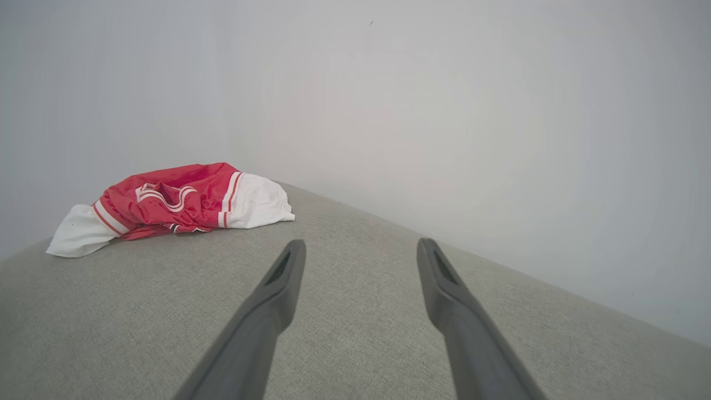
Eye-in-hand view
Length of the straight line joining the spot at pixel (559, 199) and the spot at pixel (46, 212)?
[A] 11 in [B] 101 in [C] 23 in [D] 48 in
Answer: [D]
Length of the straight line joining the spot at pixel (422, 100) and the spot at pixel (273, 314)?
[A] 90 in [B] 21 in [C] 34 in [D] 56 in
Answer: [B]
Length of the straight line joining the spot at pixel (182, 301) and the spot at pixel (92, 107)?
[A] 3 in [B] 30 in [C] 14 in [D] 7 in
Answer: [B]
Report the depth value at the spot at pixel (422, 100).
[A] 13 in [B] 21 in
Answer: [B]
From the camera's point of view, is the spot at pixel (559, 199) or the spot at pixel (46, 212) farther away?
[A] the spot at pixel (559, 199) [B] the spot at pixel (46, 212)
Answer: [B]
Give me the range from the camera to the spot at pixel (146, 45).
[A] 30 in [B] 45 in
Answer: [A]
The spot at pixel (182, 301) is how far from the camera?
[A] 20 in [B] 12 in
Answer: [B]
Which is farther away in this picture, the spot at pixel (273, 314) or the spot at pixel (92, 107)?
[A] the spot at pixel (92, 107) [B] the spot at pixel (273, 314)
Answer: [A]
